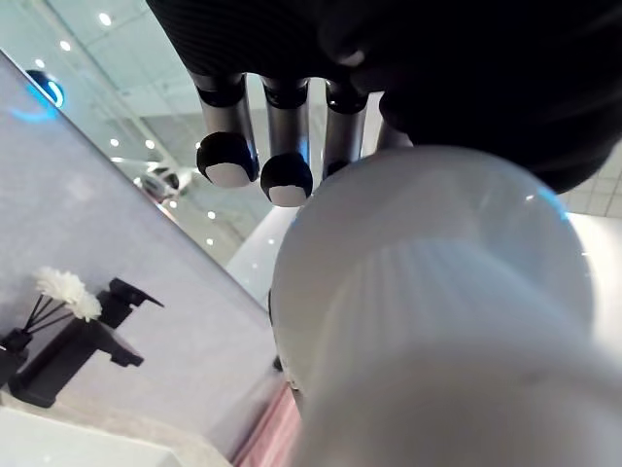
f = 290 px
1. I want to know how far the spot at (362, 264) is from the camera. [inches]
2.7 in.
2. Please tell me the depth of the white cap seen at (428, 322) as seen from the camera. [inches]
2.0 in.
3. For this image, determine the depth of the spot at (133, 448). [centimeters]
51.6 cm.
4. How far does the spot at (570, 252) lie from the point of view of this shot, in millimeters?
71 mm.
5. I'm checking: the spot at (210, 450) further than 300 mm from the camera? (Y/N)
Y.
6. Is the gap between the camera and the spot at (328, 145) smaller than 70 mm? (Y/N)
N.
